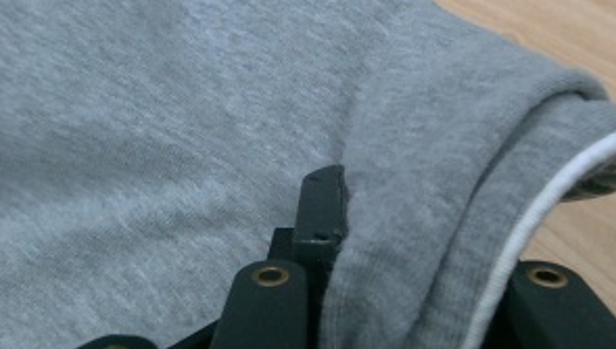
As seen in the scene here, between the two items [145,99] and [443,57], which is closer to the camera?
[443,57]

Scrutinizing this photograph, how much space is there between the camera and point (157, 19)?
15.8cm

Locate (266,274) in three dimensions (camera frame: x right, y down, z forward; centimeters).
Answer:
(-0.6, 1.6, 7.3)

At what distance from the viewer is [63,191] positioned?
0.133 meters

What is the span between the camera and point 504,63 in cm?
8.9

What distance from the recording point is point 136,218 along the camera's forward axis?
4.81 inches

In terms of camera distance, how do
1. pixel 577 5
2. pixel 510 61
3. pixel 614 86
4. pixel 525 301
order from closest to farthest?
pixel 525 301 → pixel 510 61 → pixel 614 86 → pixel 577 5

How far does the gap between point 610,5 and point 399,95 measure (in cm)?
17.1

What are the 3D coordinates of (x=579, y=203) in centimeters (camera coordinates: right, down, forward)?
(10.3, 1.1, 16.5)

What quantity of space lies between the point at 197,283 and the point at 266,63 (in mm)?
69

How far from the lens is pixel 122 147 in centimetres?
13.5

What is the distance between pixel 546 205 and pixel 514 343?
0.021 m

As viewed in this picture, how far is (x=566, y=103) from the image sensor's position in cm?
7.6

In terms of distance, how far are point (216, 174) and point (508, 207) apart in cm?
8.2

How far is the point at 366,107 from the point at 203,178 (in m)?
0.048

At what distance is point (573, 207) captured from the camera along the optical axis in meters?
0.164

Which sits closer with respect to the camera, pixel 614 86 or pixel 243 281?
pixel 243 281

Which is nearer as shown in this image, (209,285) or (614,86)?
(209,285)

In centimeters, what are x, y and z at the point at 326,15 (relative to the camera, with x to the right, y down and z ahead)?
(0.6, -4.9, 13.9)

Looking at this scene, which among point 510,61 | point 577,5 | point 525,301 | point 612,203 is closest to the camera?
point 525,301

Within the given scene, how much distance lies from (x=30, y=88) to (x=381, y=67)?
112 mm

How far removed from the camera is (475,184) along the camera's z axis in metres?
0.072

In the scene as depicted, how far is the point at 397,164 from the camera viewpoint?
0.282 ft
